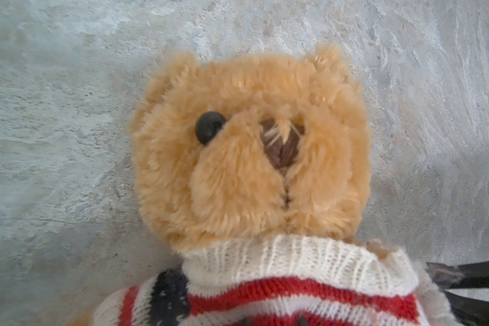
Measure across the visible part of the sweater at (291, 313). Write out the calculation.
True size: about 14.7 cm
Edge pixels: (94, 313), (449, 313)
Size in pixels = 449 - 94 = 355 px
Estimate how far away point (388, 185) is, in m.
0.238
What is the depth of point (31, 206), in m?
0.122
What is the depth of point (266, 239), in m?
0.087
